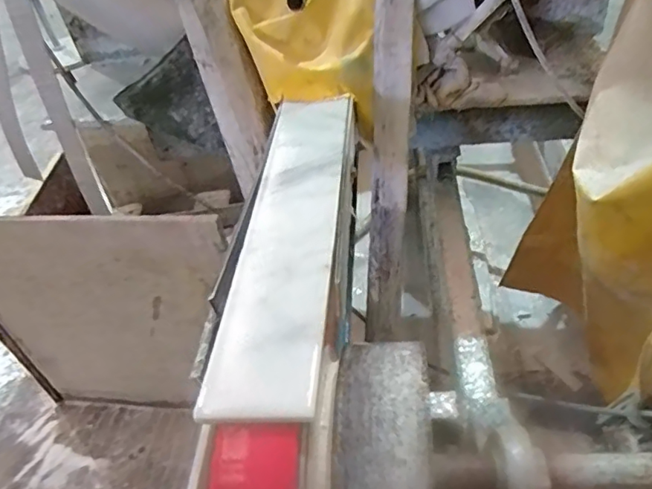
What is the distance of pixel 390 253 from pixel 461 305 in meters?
0.143

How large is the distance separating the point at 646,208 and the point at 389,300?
429 mm

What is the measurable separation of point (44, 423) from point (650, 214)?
1.361 m

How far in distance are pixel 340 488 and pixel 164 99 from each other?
700 millimetres

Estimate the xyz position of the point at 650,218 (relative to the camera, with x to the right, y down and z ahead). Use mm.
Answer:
(397, -32, 629)

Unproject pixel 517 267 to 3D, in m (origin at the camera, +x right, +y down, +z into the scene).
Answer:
(0.397, 0.047, 1.088)

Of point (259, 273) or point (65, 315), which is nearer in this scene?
point (259, 273)

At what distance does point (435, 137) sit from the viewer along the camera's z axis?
1042 mm

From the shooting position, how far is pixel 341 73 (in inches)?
32.08

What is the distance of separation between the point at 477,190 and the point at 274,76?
3.533 ft

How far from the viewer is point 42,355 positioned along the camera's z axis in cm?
124.2

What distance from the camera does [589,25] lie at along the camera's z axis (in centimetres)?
101.5

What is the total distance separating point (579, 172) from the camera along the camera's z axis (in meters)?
0.735

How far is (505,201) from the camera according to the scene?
5.635ft

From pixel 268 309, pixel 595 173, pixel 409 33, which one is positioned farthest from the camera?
pixel 409 33

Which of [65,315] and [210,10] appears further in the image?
[65,315]

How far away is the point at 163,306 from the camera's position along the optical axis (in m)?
1.065

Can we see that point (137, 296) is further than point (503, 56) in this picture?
Yes

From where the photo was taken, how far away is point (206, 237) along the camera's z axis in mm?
922

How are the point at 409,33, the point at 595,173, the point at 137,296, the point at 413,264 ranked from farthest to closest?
the point at 413,264
the point at 137,296
the point at 409,33
the point at 595,173

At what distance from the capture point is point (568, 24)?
101.7cm

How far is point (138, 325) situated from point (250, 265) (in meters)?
0.645

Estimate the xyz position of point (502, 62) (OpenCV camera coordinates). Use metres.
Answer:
(0.311, -0.320, 0.925)
